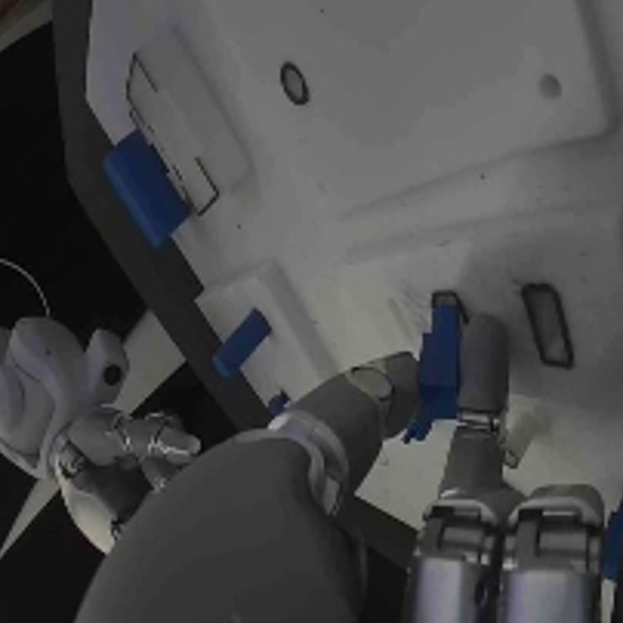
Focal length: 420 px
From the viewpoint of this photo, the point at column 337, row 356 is 242 millimetres away.
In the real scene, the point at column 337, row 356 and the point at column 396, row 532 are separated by 226 millimetres, point to point.
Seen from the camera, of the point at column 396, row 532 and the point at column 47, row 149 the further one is the point at column 47, row 149.
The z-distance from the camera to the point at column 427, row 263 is 135 millimetres.
